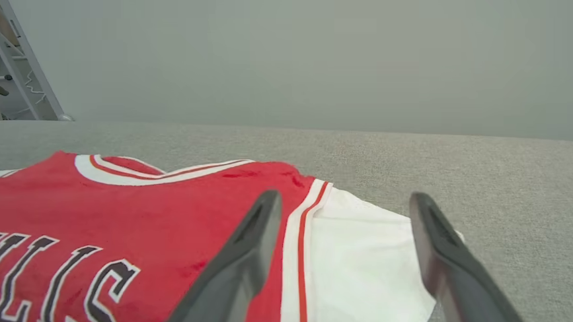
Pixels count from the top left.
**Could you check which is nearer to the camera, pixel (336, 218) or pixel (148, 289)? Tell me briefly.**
Closer: pixel (148, 289)

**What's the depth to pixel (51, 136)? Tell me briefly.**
Close to 17.3 inches.

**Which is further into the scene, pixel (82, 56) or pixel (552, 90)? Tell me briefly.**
Pixel (82, 56).

